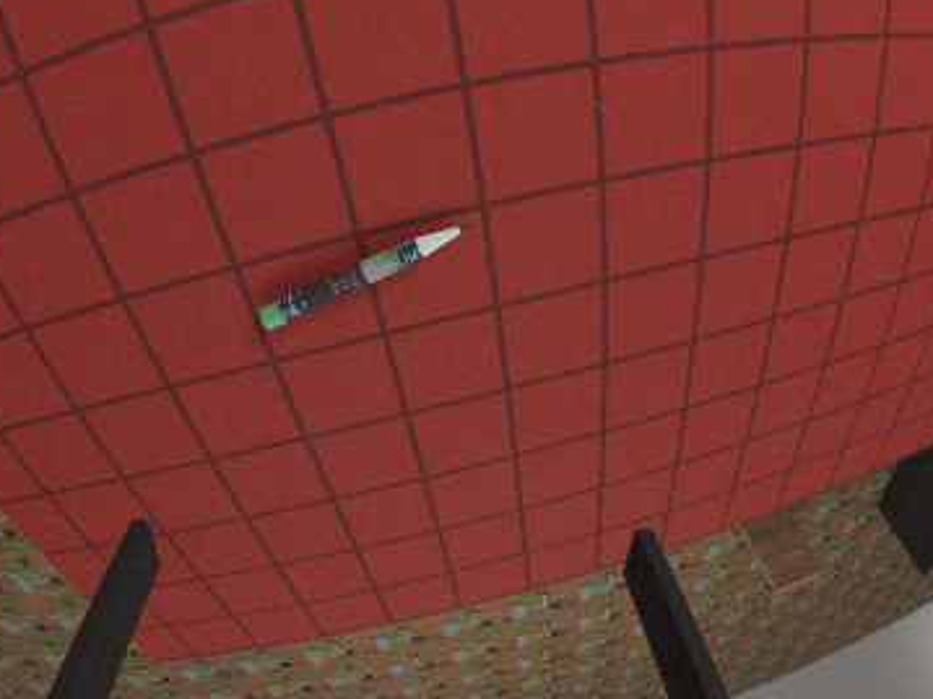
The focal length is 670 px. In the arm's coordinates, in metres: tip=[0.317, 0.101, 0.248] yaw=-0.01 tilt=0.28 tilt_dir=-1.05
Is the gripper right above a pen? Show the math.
Pen: pixel (354, 276)
Going straight down, the gripper lands at: (338, 189)
Offset right in the image ~ 0.005 m
Offset up in the image ~ -0.037 m
Image right, in the arm's axes = (cos(yaw), sin(yaw)) = (cos(-0.01), sin(-0.01)) = (1.000, -0.010)
Image up, in the arm's axes = (-sin(yaw), cos(yaw)) = (0.010, 1.000)
Move = offset right * image right + offset up * image up = 0.005 * (1.000, -0.010) + (-0.037) * (0.010, 1.000) = (0.005, -0.037) m
Target = tip + move = (0.317, 0.101) + (0.005, -0.037) = (0.322, 0.064) m
Length of the move = sqrt(0.005**2 + (-0.037)**2) = 0.037 m
Lined up (within 0.02 m)? 0.037 >= 0.02, so no
